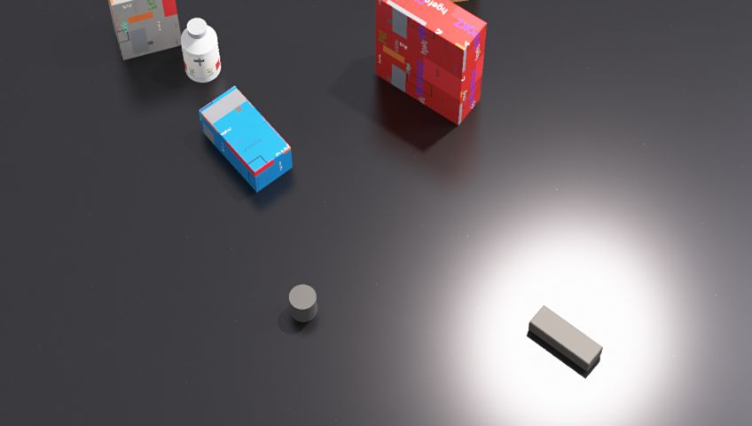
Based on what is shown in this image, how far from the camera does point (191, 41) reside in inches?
115.14

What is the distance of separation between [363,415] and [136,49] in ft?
2.318

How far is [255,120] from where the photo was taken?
2.900 meters

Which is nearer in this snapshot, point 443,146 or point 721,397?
point 721,397

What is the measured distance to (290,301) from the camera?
2.781 metres

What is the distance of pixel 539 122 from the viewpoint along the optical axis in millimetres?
2972

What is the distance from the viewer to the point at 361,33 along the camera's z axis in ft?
10.001

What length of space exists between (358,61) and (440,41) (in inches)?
10.04

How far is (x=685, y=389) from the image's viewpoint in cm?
276.6

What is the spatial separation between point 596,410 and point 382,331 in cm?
33.2

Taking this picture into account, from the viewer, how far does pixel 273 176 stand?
291.2 cm

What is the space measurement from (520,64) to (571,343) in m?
0.497

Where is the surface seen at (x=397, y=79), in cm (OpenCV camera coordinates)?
(3.4, -20.8, 297.8)

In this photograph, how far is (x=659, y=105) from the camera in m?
2.986

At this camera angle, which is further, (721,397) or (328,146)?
(328,146)

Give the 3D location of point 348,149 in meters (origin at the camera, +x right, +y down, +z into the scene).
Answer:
(-0.042, -0.098, 2.950)

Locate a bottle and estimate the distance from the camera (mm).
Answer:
(200, 51), 2931 mm
